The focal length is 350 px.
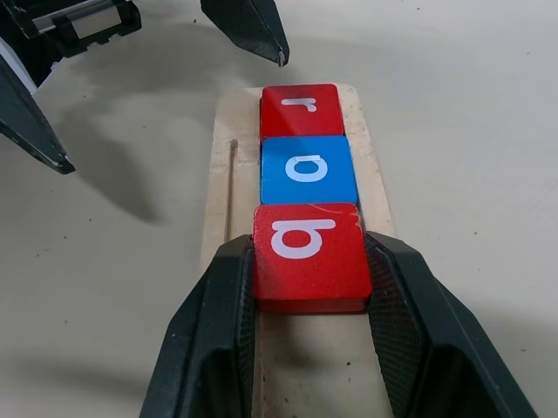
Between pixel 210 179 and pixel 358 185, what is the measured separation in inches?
2.02

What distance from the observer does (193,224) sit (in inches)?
4.54

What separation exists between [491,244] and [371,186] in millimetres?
40

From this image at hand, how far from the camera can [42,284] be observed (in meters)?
0.107

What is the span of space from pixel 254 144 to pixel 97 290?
72 mm

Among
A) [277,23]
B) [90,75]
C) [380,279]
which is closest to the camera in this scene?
[380,279]

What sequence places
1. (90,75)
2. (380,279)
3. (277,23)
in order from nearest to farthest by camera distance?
(380,279) < (277,23) < (90,75)

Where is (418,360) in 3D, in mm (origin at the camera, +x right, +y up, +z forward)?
(26, -27, 61)

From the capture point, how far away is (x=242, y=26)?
0.119 m

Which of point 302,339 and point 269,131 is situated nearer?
point 302,339

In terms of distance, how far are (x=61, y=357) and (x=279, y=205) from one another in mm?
73

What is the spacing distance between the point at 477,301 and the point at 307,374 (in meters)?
0.052

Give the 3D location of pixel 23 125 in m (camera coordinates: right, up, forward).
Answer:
(-0.063, 0.021, 0.085)

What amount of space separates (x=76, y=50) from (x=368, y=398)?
0.504 ft

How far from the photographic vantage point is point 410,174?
124mm

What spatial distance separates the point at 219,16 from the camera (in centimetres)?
12.7

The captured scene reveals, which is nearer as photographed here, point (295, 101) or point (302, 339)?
point (302, 339)

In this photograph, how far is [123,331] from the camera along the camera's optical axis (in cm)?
9.6

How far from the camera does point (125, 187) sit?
0.127 metres

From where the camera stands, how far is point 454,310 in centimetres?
6.4

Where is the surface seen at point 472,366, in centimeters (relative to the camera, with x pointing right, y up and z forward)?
(3.3, -2.6, 5.6)

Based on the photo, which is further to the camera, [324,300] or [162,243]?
[162,243]

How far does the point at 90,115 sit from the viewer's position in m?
0.153
